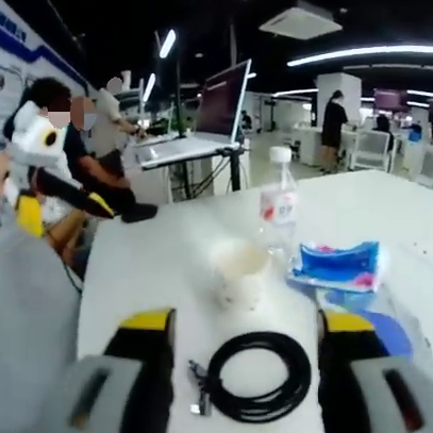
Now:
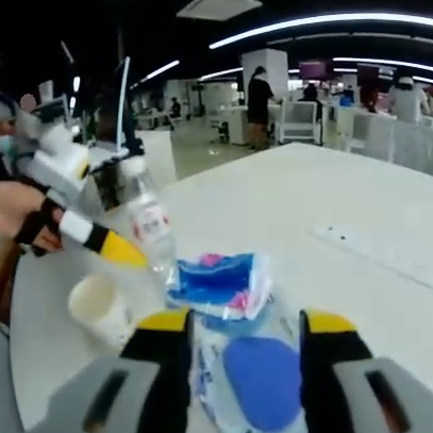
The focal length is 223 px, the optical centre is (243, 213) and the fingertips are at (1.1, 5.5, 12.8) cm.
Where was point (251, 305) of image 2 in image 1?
[375, 282]
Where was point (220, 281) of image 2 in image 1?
[342, 263]
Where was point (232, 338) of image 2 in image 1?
[351, 311]
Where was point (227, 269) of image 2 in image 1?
[353, 254]
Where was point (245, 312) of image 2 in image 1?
[371, 286]
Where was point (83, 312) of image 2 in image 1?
[230, 265]
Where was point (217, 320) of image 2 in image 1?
[339, 294]
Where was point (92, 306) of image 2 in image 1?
[242, 261]
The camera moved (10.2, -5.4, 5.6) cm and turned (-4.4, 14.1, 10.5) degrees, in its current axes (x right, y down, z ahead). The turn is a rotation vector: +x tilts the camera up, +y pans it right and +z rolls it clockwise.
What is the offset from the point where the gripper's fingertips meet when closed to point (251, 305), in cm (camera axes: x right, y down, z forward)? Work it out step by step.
Same point in image 1: (375, 282)
Lens distortion: significant, but it mostly cancels in the depth
With the camera's turn undone = (375, 282) rotated by (4.4, -14.1, -10.5) degrees = (315, 240)
Parallax in y = 240 − 305 = -65 px
Pixels from centre = 240 − 213 = 27 px
Depth = (focal length × move down − pixels from centre × move ahead) / parallax = (223 × (-5.4) − 27 × 5.6) / (-65) = (-1204.2 − 151.2) / (-65) = -1355.4 / (-65) = 20.9 cm
Right of the camera ≈ 0.8 cm
Down from the camera ≈ 9.1 cm
Offset = (right, down, depth) − fingertips = (0.8, 9.1, 20.9) − (1.1, 5.5, 12.8) = (-0.3, 3.6, 8.1) cm
Between the fingers? no
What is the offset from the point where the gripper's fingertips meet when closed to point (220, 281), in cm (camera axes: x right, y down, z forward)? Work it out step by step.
Same point in image 1: (342, 263)
Lens distortion: too large to triangulate
Depth ≈ 25.4 cm
Right of the camera ≈ -2.6 cm
Down from the camera ≈ 8.0 cm
Offset = (right, down, depth) − fingertips = (-2.6, 8.0, 25.4) − (1.1, 5.5, 12.8) = (-3.7, 2.5, 12.6) cm
Between the fingers? no
